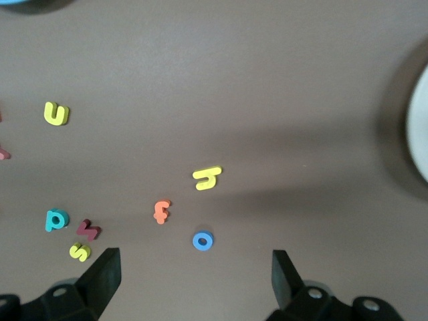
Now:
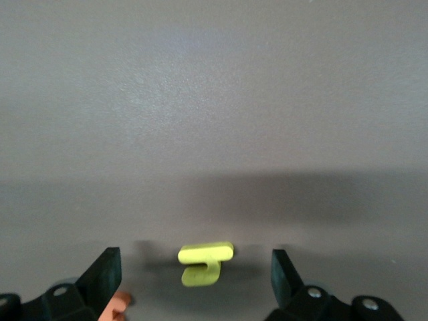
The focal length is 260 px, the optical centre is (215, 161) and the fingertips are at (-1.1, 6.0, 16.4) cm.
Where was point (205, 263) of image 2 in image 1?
[207, 177]
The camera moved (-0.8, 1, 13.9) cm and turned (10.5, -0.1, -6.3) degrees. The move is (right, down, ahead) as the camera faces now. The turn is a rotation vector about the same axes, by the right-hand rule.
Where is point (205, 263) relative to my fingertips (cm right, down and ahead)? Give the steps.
Match in image 1: (207, 177)
Lens distortion: small
With the camera's turn undone = (207, 177) rotated by (-10.5, 0.1, 6.3) degrees = (203, 225)
Disparity in y = 225 − 263 = -38 px
Pixels from centre = 225 − 161 = 64 px
Depth = (focal length × move down − pixels from centre × move ahead) ÷ disparity = (260 × 1 − 64 × 13.9) ÷ (-38) = (260 − 889.6) ÷ (-38) = -629.6 ÷ (-38) = 16.6 cm
Right of the camera = (x − centre x) × depth ÷ focal length = (205 − 215) × 16.6 ÷ 260 = -0.6 cm
Down from the camera = (y − centre y) × depth ÷ focal length = (263 − 161) × 16.6 ÷ 260 = 6.5 cm
From the fingertips = (right, down, depth) − fingertips = (-0.6, 6.5, 16.6) − (-1.1, 6.0, 16.4) = (0.5, 0.5, 0.2) cm
Is that point where the fingertips would close? yes
